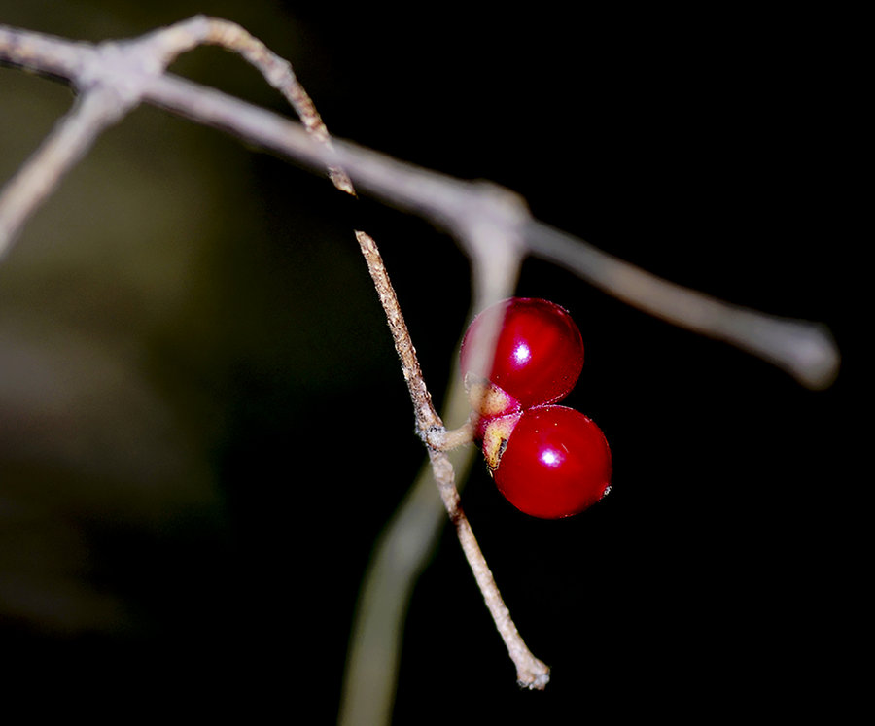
Give me the depth of the pair of red berries @ 527,410. Answer in centimeters. Return JSON.

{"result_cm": 5.0}

depth from camera for the red berry @ 548,461
Answer in centimeters. Return JSON.

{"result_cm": 4.7}

From this vantage point, how far off is the upper red berry @ 521,356 in centimeters? Return JSON.

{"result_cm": 4.9}

How far does the surface at 128,59 lie from the point of view of this shot in centimeters? Return JSON.

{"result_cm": 3.4}

